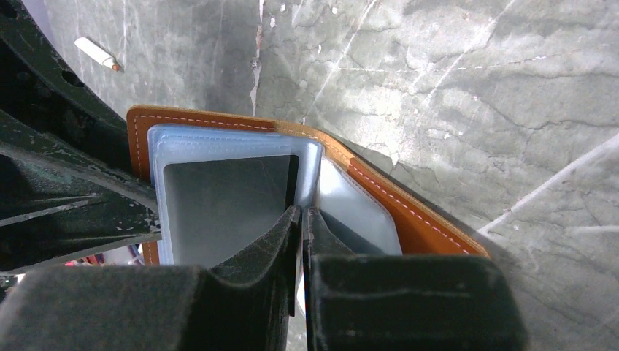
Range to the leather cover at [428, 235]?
10.6 cm
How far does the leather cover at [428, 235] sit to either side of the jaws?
4.4 cm right
